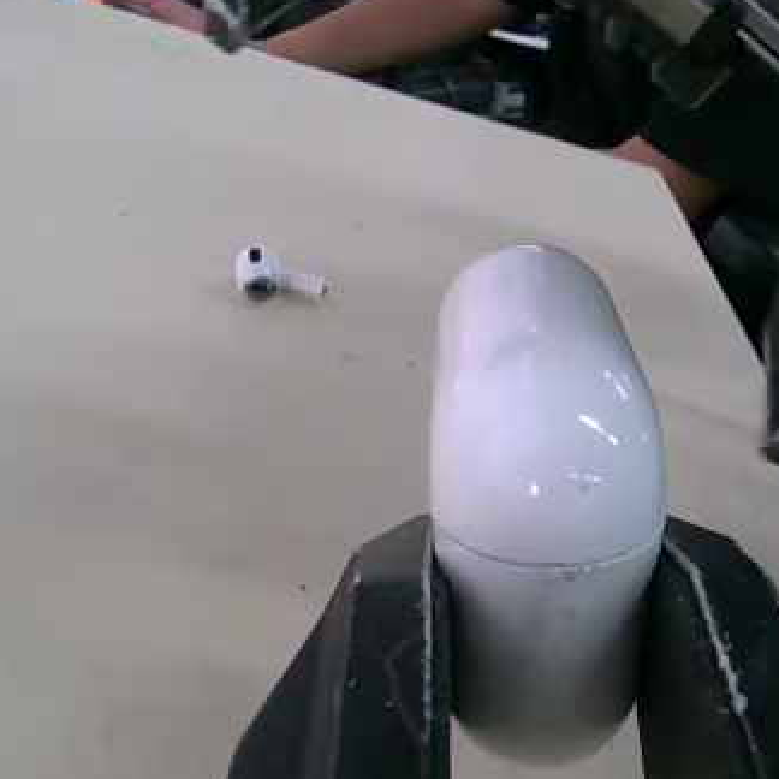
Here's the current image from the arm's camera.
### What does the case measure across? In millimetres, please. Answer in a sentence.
It's about 20 mm across.

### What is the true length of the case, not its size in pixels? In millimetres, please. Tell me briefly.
around 51 mm

